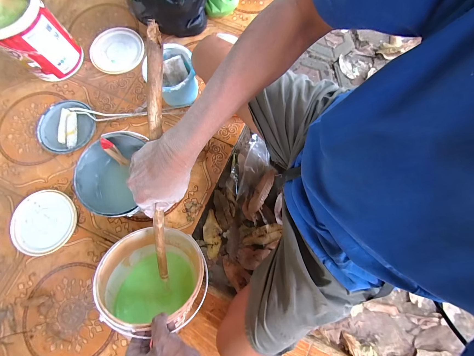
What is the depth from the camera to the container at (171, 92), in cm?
62.9
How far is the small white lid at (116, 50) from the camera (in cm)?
73.7
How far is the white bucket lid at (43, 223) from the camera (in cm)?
60.8
